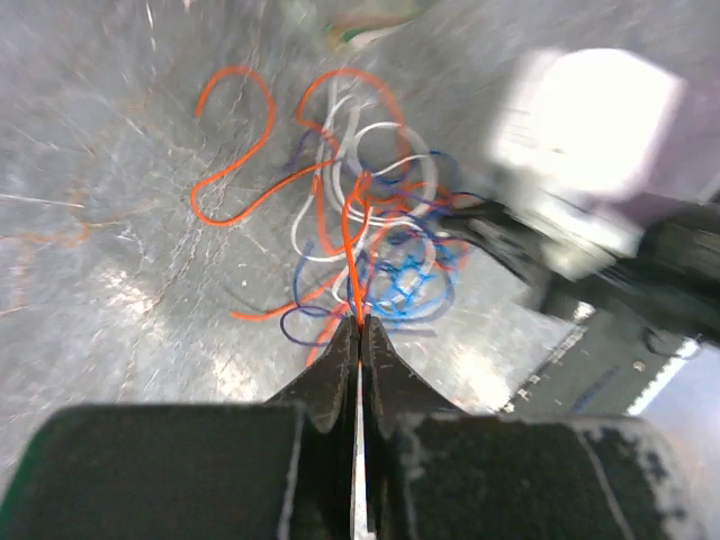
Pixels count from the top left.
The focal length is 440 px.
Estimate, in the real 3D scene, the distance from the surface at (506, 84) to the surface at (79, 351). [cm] 31.2
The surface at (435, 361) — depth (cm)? 32.6
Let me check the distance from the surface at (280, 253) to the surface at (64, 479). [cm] 24.1
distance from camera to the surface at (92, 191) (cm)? 22.6
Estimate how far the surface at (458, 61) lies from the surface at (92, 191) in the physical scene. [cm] 23.1
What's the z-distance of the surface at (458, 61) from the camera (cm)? 28.5
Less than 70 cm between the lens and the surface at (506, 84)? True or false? True
